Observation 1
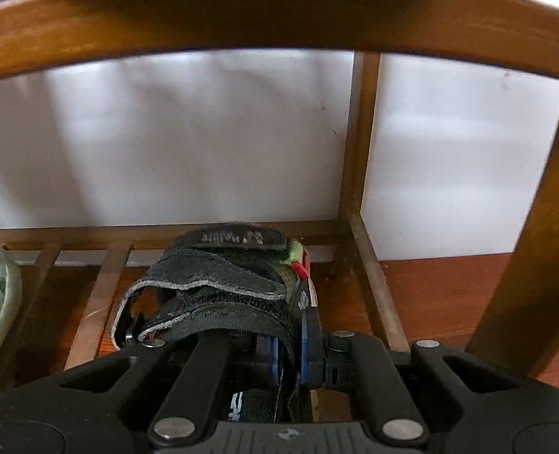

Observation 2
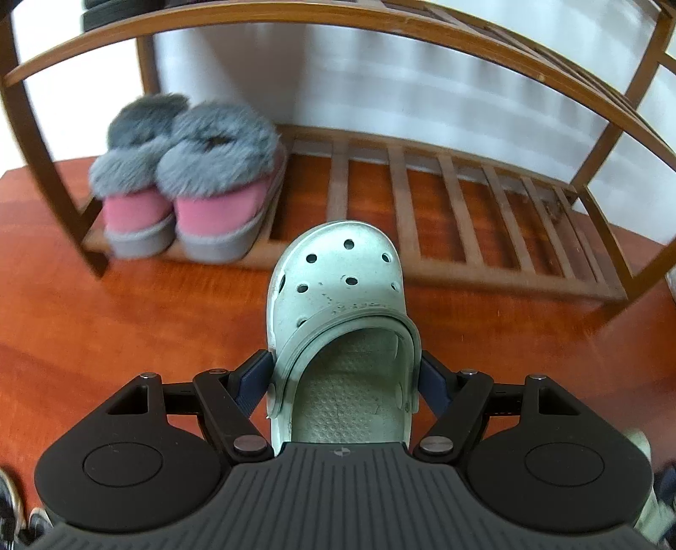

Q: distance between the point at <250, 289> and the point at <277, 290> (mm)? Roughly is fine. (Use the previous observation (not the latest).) 8 millimeters
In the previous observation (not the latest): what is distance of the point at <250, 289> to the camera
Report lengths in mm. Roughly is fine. 113 millimeters
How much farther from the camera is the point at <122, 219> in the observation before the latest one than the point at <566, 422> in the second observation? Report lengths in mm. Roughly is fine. 274 millimeters
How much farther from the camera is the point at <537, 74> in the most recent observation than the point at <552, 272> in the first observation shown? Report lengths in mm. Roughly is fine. 40 millimeters
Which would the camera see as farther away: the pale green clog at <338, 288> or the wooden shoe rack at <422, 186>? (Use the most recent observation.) The wooden shoe rack
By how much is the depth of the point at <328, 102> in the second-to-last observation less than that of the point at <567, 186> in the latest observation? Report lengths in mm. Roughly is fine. 137 millimeters
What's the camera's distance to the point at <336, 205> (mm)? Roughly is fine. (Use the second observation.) 316 millimeters
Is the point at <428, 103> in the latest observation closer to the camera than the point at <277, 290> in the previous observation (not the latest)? No
